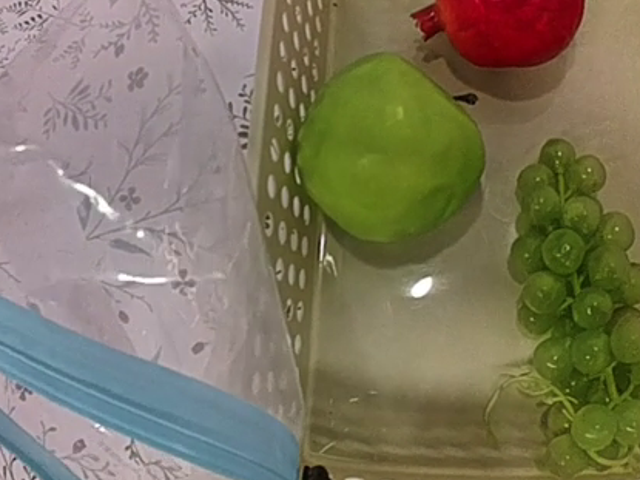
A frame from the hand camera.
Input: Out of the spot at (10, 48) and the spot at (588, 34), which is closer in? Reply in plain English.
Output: The spot at (588, 34) is nearer the lens.
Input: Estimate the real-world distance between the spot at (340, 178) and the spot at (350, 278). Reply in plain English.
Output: About 71 millimeters.
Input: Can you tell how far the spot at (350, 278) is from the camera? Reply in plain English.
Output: Estimated at 256 millimeters.
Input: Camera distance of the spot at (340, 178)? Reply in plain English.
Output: It's roughly 199 millimeters from the lens.
